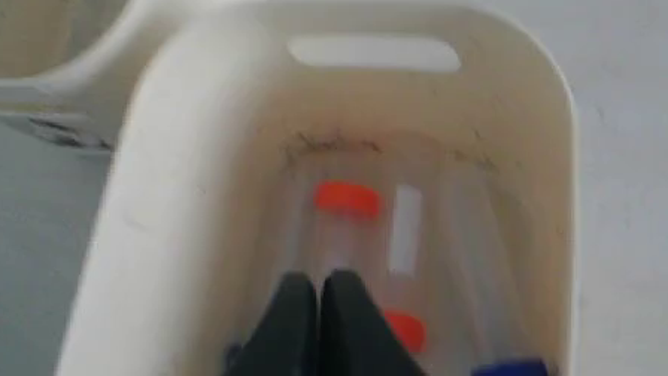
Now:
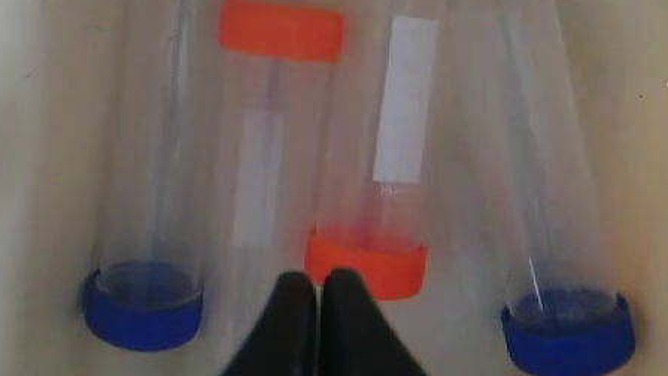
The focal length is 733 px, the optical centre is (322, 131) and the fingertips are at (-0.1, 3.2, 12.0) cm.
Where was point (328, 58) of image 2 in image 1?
[369, 214]
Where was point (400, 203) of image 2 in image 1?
[404, 287]
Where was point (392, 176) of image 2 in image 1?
[398, 268]
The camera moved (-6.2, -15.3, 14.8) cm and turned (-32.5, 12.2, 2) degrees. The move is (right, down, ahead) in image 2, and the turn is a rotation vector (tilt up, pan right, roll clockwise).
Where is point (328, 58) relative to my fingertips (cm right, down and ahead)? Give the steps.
In image 1: (369, 214)
Lens distortion: small
With the camera's turn undone = (369, 214) rotated by (32.5, -12.2, -2) degrees = (199, -229)
Parallax in y = -229 - 58 = -287 px
Pixels from centre = -229 - 131 = -360 px
Depth = (focal length · move down - pixels from centre · move ahead) / parallax = (733 · (-15.3) - (-360) · 14.8) / (-287) = (-11214.9 - (-5328)) / (-287) = -5886.9 / (-287) = 20.5 cm
Right of the camera = (x - centre x) · depth / focal length = (328 - 322) · 20.5 / 733 = 0.2 cm
Down from the camera = (y - centre y) · depth / focal length = (58 - 131) · 20.5 / 733 = -2.0 cm
Offset = (right, down, depth) - fingertips = (0.2, -2.0, 20.5) - (-0.1, 3.2, 12.0) = (0.3, -5.2, 8.5) cm
If I closed now, would that point be between the fingertips? no
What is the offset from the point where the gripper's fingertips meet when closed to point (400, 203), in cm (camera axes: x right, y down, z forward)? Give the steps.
In image 1: (404, 287)
Lens distortion: small
With the camera's turn undone = (404, 287) rotated by (32.5, -12.2, -2) degrees = (241, -145)
Parallax in y = -145 - 203 = -348 px
Pixels from centre = -145 - 131 = -276 px
Depth = (focal length · move down - pixels from centre · move ahead) / parallax = (733 · (-15.3) - (-276) · 14.8) / (-348) = (-11214.9 - (-4084.8)) / (-348) = -7130.1 / (-348) = 20.5 cm
Right of the camera = (x - centre x) · depth / focal length = (400 - 322) · 20.5 / 733 = 2.2 cm
Down from the camera = (y - centre y) · depth / focal length = (203 - 131) · 20.5 / 733 = 2.0 cm
Offset = (right, down, depth) - fingertips = (2.2, 2.0, 20.5) - (-0.1, 3.2, 12.0) = (2.3, -1.2, 8.5) cm
If I closed now, would that point be between the fingertips? no
